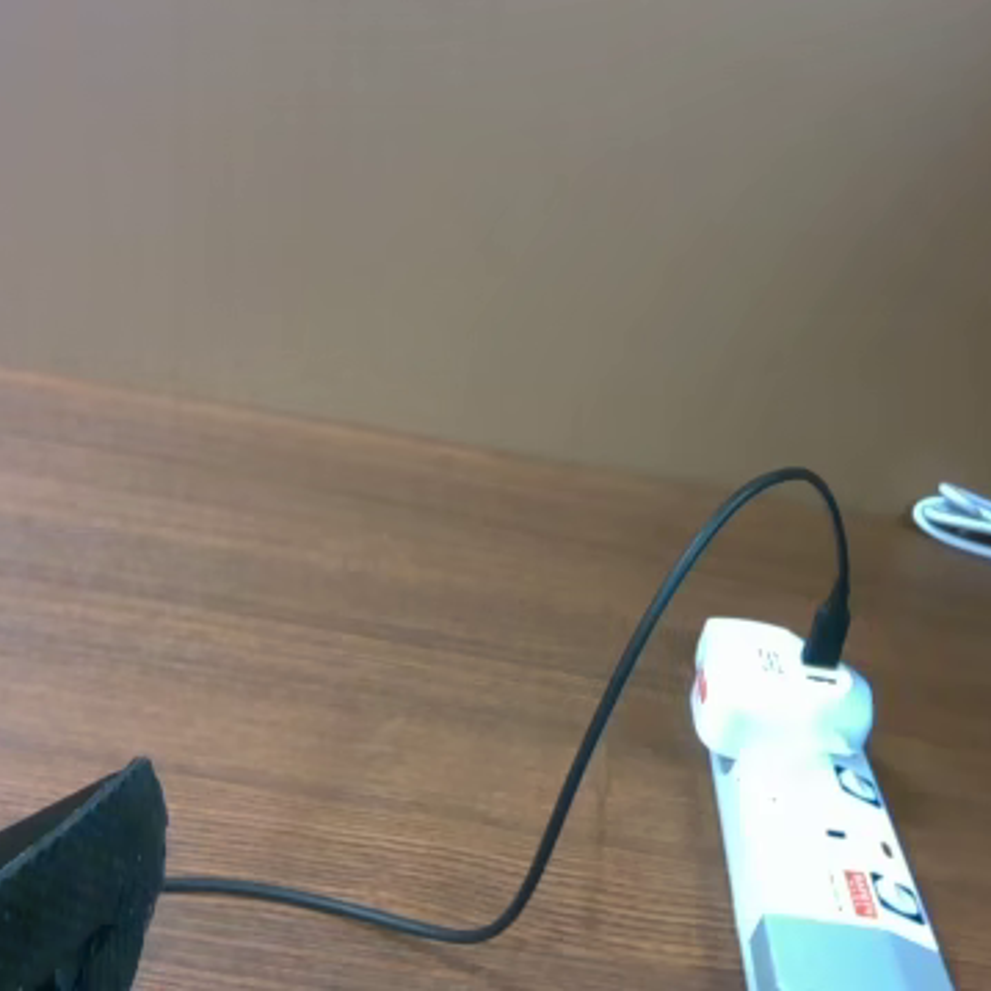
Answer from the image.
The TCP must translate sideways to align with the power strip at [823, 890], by 7.4 cm to the right.
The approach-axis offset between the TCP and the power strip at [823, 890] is 14.4 cm.
